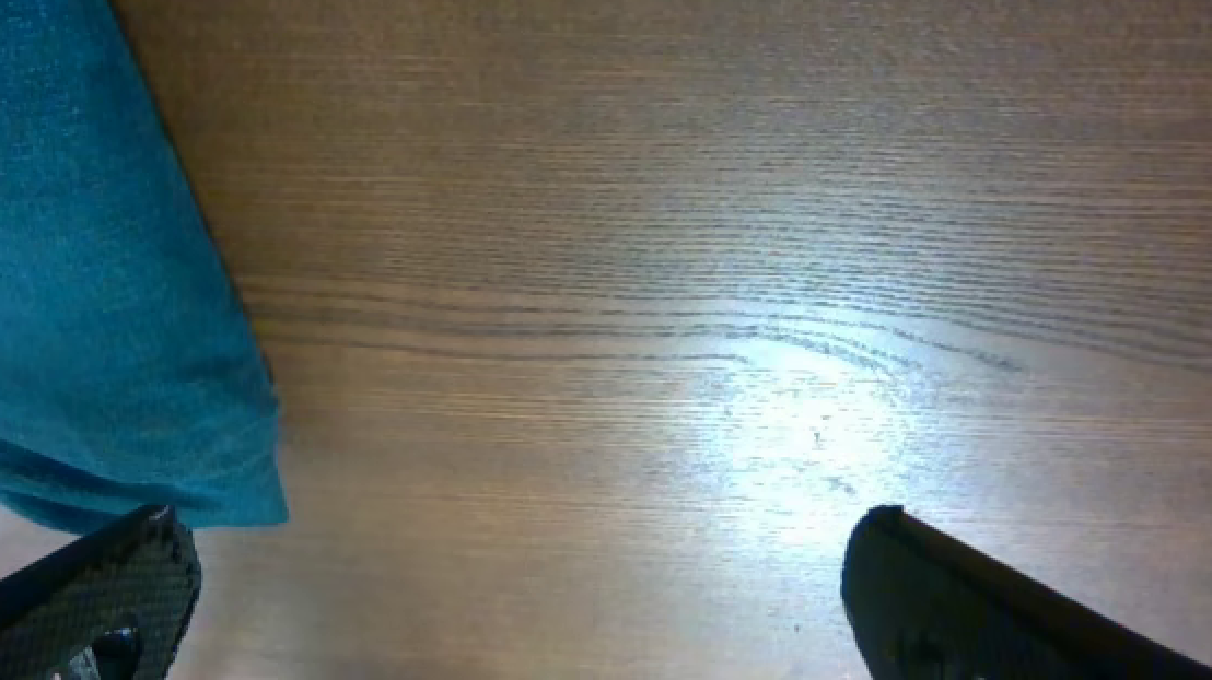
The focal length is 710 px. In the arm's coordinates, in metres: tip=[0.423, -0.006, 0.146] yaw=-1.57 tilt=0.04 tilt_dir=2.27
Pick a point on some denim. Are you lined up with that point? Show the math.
Denim: pixel (44, 364)
Spot straight below the gripper: (534, 183)
Gap right in the picture ≈ -0.147 m
Gap up in the picture ≈ -0.043 m
Picture right, in the arm's axes = (cos(yaw), sin(yaw)) = (cos(-1.57), sin(-1.57)) = (0.001, -1.000)
Picture up, in the arm's axes = (-sin(yaw), cos(yaw)) = (1.000, 0.001)
Move = gap right * picture right + gap up * picture up = -0.147 * (0.001, -1.000) + (-0.043) * (1.000, 0.001) = (-0.043, 0.147) m
Target = tip + move = (0.423, -0.006) + (-0.043, 0.147) = (0.380, 0.141) m
Length of the move = sqrt((-0.043)^2 + 0.147^2) = 0.153 m
Lined up (within 0.02 m)? 0.153 >= 0.02, so no
